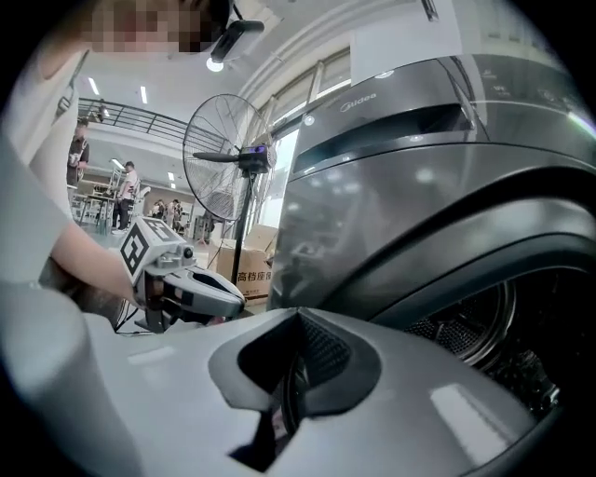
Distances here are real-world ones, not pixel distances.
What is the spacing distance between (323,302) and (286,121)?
279.4 cm

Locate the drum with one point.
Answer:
(484, 345)

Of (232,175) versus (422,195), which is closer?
(422,195)

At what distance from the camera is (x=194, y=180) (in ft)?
1.737

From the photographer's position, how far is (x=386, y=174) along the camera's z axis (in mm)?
85

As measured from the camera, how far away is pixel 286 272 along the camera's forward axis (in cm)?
16.2

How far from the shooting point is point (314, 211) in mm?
138

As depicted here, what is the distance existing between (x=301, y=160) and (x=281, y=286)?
16.1 cm

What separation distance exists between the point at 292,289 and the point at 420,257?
122 millimetres

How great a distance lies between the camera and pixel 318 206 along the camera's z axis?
133 millimetres

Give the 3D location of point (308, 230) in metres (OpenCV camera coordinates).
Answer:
(0.011, -0.009, 0.141)

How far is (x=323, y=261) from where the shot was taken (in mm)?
123

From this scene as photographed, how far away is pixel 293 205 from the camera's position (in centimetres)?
16.4

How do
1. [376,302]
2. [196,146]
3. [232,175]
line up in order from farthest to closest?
[232,175] → [196,146] → [376,302]

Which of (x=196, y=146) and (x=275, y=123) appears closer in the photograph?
(x=196, y=146)

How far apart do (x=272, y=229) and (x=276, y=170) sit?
1.390 m

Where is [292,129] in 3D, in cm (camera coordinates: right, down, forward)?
(-8.2, -181.2, 195.5)

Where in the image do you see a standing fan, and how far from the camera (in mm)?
(233, 158), 671 mm

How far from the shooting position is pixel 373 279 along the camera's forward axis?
0.095 meters
